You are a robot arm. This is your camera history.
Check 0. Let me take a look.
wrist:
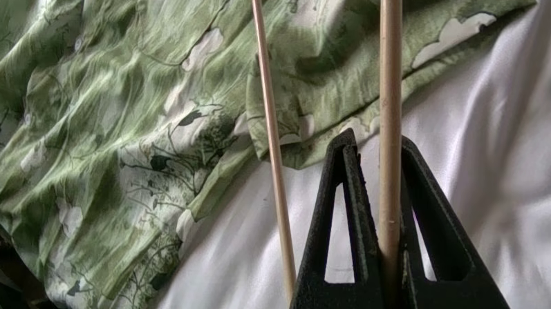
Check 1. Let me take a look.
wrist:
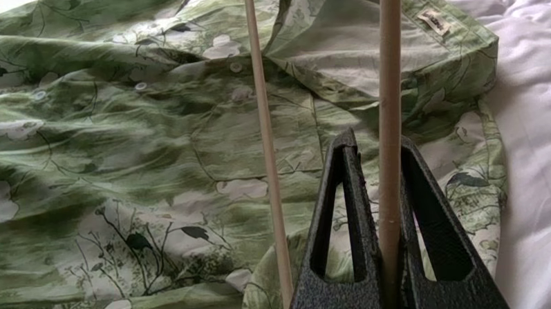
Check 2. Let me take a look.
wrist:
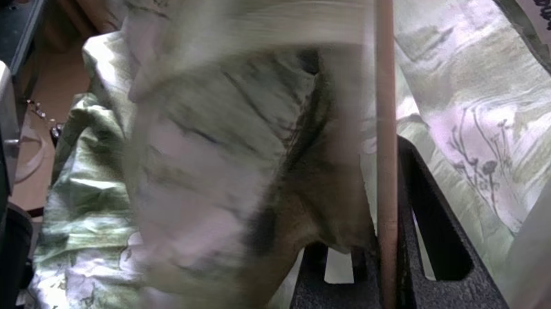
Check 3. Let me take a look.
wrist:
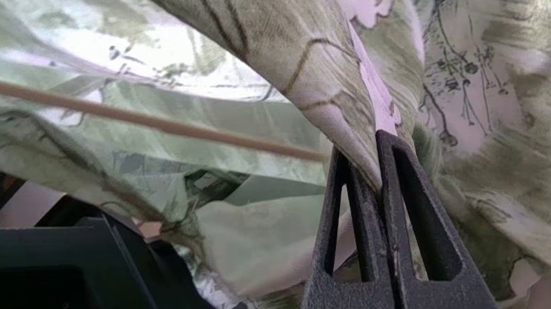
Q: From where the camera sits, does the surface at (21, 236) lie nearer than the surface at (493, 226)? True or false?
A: false
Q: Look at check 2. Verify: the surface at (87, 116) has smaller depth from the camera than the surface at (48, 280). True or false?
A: false
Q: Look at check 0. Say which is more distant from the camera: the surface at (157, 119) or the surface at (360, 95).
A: the surface at (157, 119)
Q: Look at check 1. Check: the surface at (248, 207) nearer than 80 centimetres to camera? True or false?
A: true
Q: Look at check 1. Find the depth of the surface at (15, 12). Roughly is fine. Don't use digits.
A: fifty-nine centimetres
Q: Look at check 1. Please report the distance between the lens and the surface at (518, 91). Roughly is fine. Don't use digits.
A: forty centimetres
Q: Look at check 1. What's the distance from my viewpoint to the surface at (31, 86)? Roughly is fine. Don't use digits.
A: fifty-three centimetres
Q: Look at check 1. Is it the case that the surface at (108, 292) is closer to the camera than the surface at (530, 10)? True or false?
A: true
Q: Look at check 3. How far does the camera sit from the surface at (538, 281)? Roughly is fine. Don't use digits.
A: twenty-three centimetres
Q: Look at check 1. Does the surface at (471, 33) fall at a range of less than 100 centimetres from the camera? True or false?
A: true
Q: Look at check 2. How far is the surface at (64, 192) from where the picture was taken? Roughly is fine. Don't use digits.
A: forty-one centimetres
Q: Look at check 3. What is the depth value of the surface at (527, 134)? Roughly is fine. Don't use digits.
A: twenty-three centimetres
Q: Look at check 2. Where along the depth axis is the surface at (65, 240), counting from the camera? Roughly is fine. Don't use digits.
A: thirty-eight centimetres
